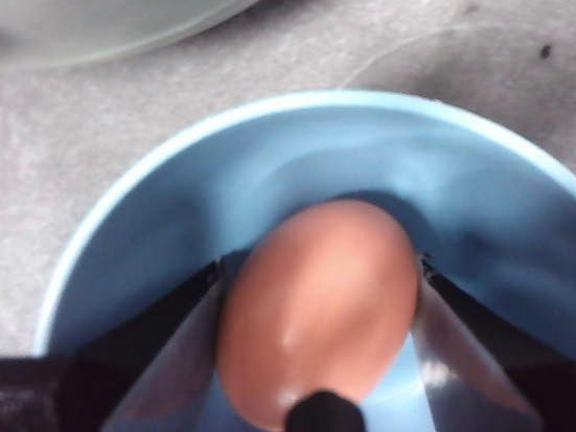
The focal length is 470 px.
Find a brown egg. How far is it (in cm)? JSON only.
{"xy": [320, 307], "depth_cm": 10.1}
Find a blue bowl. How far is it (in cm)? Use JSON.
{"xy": [512, 227], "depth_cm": 10.6}
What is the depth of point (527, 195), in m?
0.091
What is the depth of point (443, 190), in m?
0.118
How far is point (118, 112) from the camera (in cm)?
15.2
